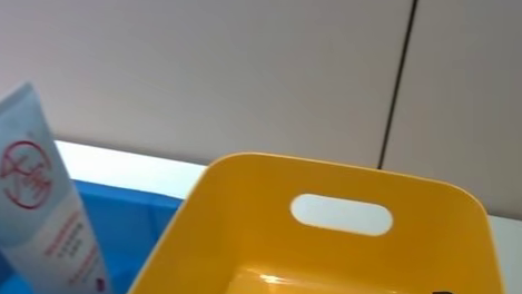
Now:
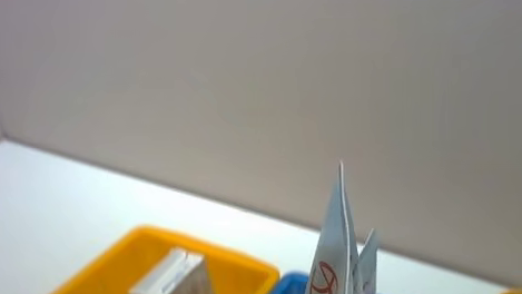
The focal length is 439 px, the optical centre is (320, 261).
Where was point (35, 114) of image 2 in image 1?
out of view
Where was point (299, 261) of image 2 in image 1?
hidden
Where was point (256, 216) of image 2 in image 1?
hidden
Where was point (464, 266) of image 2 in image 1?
hidden
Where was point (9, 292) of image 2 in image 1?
out of view
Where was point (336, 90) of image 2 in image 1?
out of view
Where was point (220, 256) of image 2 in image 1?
out of view
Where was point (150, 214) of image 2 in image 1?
out of view
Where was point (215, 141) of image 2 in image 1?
out of view
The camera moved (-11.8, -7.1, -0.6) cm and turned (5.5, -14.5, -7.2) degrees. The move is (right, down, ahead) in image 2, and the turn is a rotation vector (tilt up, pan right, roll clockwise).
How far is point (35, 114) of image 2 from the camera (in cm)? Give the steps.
Same point in image 1: out of view, so can't triangulate
Depth ≈ 68.2 cm
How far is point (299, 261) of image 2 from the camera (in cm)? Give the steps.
Same point in image 1: hidden, so can't triangulate
Depth ≈ 53.4 cm
